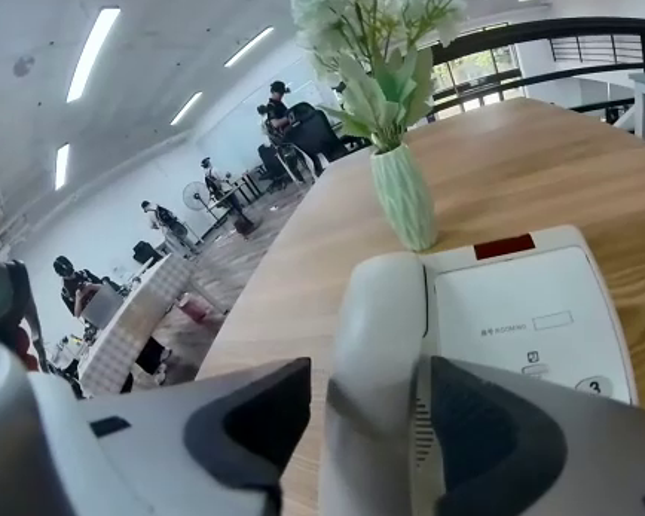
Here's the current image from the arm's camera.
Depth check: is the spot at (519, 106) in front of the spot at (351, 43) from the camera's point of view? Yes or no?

no

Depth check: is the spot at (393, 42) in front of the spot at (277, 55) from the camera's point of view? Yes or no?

yes

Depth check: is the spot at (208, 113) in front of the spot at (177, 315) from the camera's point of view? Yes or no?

no

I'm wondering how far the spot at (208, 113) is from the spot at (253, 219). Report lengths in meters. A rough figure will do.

The distance is about 3.3 meters.

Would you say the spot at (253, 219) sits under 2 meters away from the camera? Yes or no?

no

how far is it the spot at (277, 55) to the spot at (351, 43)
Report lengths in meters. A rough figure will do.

5.9 meters

